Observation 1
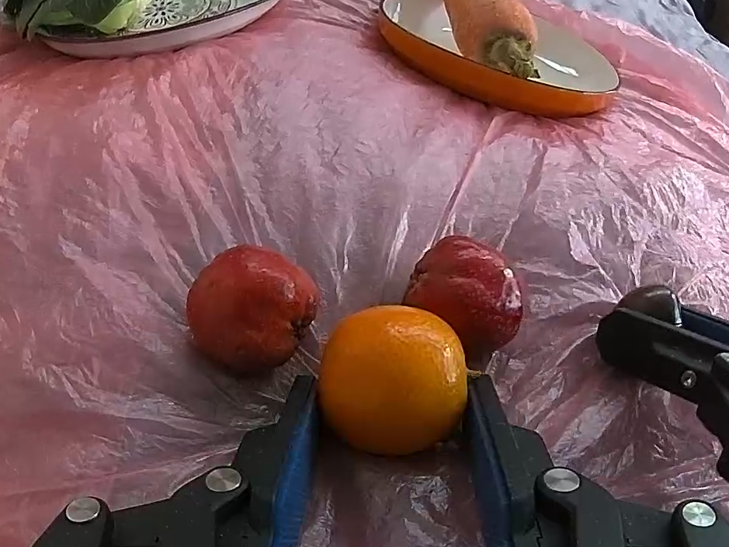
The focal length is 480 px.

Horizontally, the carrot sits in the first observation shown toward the right.
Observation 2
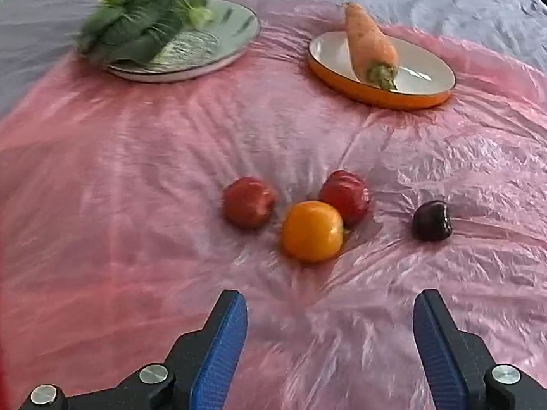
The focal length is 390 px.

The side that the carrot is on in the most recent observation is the right.
